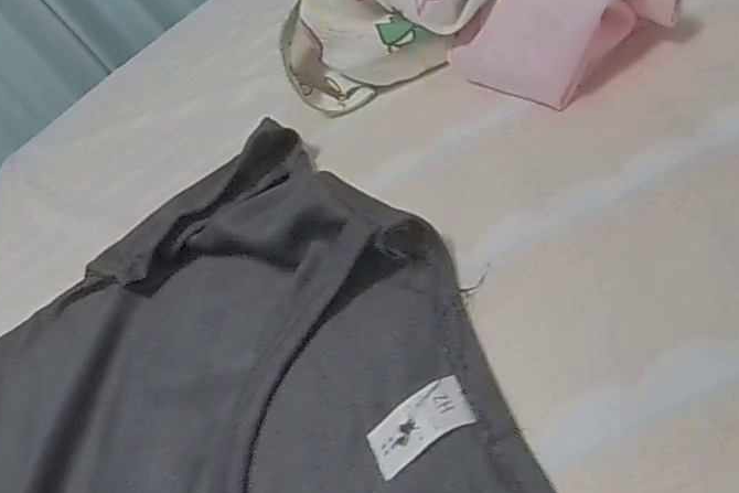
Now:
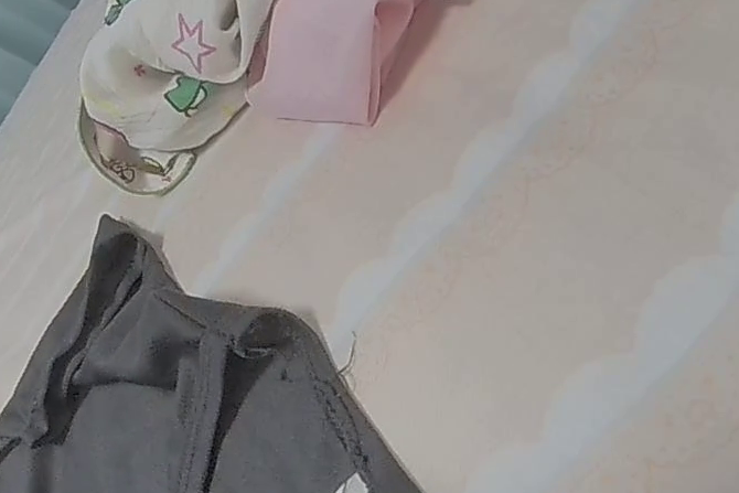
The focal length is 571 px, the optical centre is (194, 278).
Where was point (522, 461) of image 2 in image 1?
[613, 403]
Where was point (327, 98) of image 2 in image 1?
[530, 73]
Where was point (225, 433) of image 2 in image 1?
[329, 318]
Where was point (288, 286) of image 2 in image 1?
[436, 214]
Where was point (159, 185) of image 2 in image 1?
[332, 107]
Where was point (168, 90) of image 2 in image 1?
[380, 23]
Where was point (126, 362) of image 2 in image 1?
[257, 231]
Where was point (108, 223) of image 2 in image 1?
[270, 124]
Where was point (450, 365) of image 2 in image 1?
[571, 312]
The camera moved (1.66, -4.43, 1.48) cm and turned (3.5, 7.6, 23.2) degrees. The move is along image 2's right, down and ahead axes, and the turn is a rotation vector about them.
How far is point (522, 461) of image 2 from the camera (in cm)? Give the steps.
In image 1: (613, 403)
Lens distortion: too large to triangulate
Depth by eye ≈ 11.9 cm
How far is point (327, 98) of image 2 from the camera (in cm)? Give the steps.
In image 1: (530, 73)
Lens distortion: too large to triangulate
Depth by eye ≈ 22.2 cm
